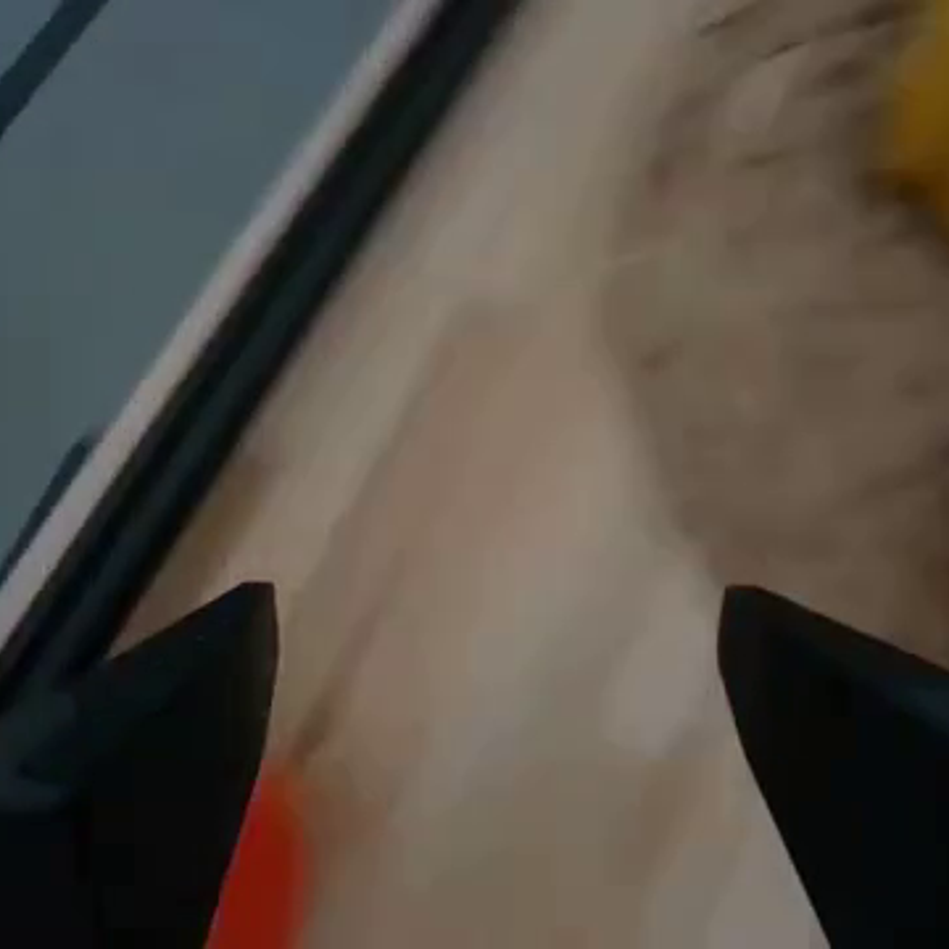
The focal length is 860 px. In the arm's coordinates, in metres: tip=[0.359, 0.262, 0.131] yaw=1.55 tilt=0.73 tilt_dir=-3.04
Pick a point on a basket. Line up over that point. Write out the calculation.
Basket: pixel (826, 344)
Spot straight below the gripper: (528, 733)
Gap right in the picture ≈ 0.093 m
Gap up in the picture ≈ 0.108 m
Picture right, in the arm's axes = (cos(yaw), sin(yaw)) = (cos(1.55), sin(1.55)) = (0.021, 1.000)
Picture up, in the arm's axes = (-sin(yaw), cos(yaw)) = (-1.000, 0.021)
Move = gap right · picture right + gap up · picture up = 0.093 · (0.021, 1.000) + 0.108 · (-1.000, 0.021) = (-0.106, 0.095) m
New position = tip + move = (0.359, 0.262) + (-0.106, 0.095) = (0.253, 0.357) m
Length of the move = √((-0.106)² + 0.095²) = 0.142 m
Lined up to begin with (within 0.02 m)? 0.142 ≥ 0.02, so no
